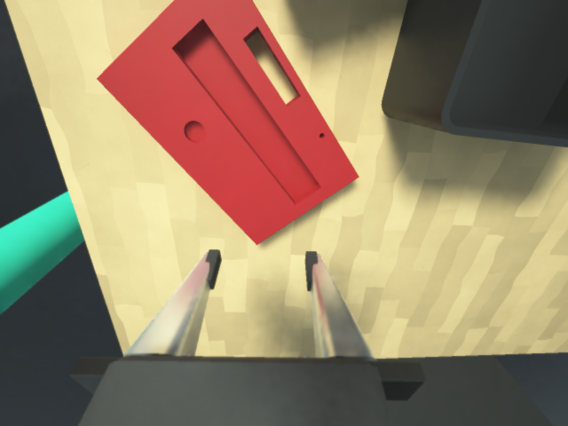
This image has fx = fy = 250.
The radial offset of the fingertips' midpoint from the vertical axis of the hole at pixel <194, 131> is 7 centimetres.
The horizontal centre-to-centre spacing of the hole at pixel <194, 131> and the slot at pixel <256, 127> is 5 centimetres.
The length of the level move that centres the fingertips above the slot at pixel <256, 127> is 5 centimetres.
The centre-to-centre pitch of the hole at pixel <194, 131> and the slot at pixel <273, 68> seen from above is 7 centimetres.
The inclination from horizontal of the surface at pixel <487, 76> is 0 deg.
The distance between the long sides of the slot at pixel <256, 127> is 3 centimetres.
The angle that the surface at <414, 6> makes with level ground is 90 deg.
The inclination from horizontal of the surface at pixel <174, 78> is 0 deg.
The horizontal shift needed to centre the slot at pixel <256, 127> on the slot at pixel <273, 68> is 4 centimetres.
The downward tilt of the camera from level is 63 deg.
